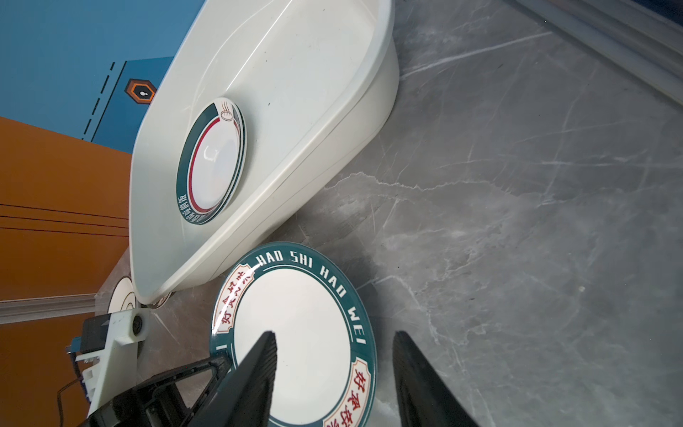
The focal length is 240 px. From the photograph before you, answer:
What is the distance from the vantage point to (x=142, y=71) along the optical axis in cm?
38.5

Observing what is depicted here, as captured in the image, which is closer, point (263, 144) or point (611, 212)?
point (611, 212)

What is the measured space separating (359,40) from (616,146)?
24.3cm

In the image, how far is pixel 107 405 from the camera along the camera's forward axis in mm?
195

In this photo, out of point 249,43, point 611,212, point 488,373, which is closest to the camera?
point 611,212

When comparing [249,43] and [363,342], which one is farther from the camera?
[249,43]

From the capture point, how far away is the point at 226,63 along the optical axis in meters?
0.40

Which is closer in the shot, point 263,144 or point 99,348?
point 99,348

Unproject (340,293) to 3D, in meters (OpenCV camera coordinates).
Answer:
(0.006, 0.070, 0.207)

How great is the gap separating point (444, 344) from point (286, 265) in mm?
151

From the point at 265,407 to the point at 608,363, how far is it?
19.4 cm

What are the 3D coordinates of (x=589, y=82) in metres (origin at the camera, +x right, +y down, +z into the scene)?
(0.175, -0.079, 0.164)

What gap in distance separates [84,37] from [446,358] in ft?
1.85

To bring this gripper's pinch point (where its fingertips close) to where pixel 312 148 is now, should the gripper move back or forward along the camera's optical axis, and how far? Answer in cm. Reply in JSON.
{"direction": "forward", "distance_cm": 9.1}

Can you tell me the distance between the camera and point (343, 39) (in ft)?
0.96

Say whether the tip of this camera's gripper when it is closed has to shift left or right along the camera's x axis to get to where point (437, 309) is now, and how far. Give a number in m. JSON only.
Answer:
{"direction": "right", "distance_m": 0.086}

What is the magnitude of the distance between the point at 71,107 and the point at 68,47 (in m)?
0.09

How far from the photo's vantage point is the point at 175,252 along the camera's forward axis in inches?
15.86

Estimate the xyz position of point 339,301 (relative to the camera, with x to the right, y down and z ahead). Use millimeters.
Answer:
(5, 77, 209)

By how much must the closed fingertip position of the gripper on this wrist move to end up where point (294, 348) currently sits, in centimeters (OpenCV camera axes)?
(-3.7, 8.2, 14.4)

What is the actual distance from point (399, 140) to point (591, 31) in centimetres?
14.6

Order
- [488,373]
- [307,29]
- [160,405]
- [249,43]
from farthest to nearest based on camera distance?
[249,43], [307,29], [160,405], [488,373]

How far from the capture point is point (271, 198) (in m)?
0.22

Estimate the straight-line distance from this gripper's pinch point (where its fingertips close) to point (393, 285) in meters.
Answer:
0.14

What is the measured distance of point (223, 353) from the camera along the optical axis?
255mm

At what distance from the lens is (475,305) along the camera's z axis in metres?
0.18

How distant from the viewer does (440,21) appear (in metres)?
0.23
